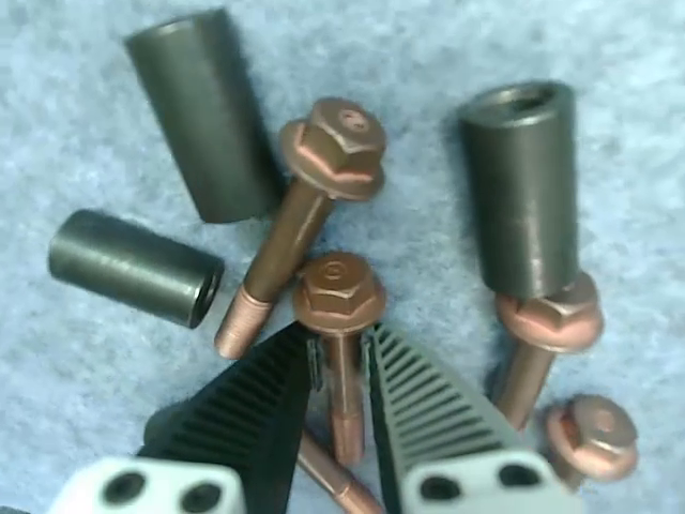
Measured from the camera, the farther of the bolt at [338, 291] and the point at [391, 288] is the point at [391, 288].
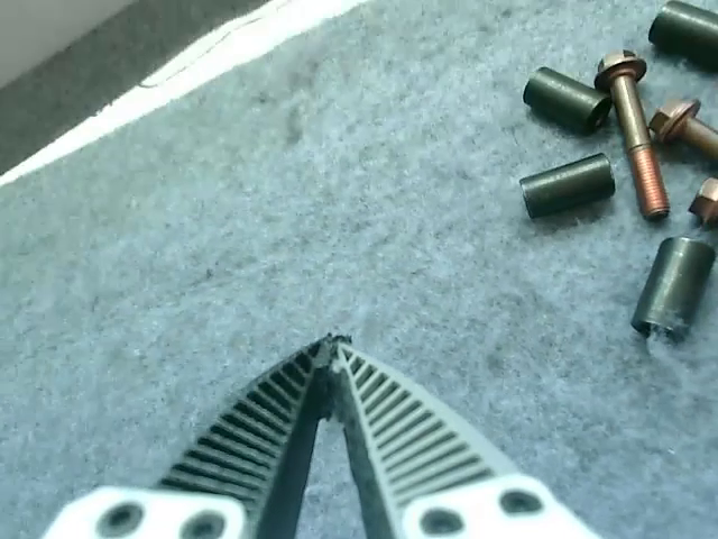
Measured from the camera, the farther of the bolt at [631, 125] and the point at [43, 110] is the point at [43, 110].
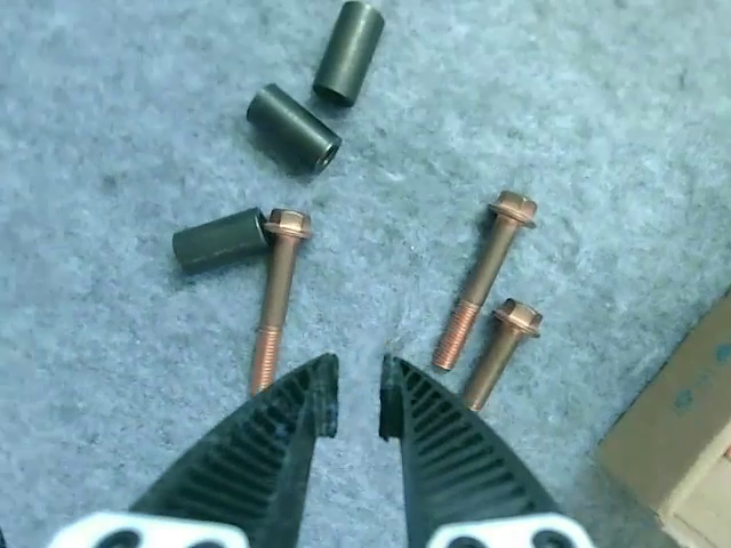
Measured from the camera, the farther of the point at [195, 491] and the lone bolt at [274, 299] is the lone bolt at [274, 299].
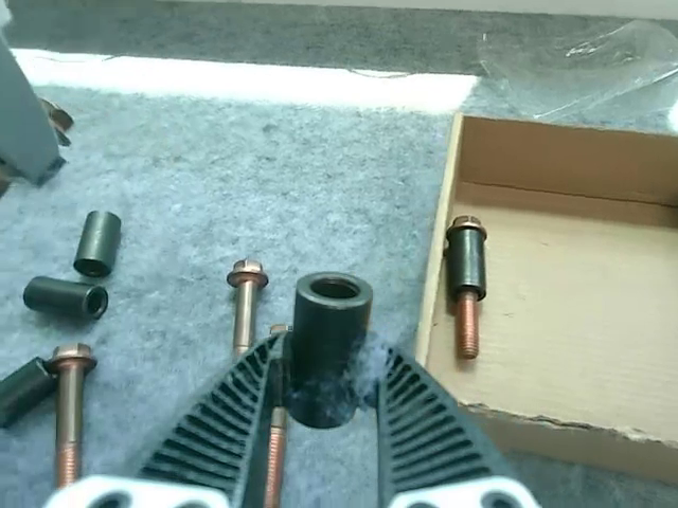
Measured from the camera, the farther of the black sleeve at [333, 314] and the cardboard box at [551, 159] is the cardboard box.
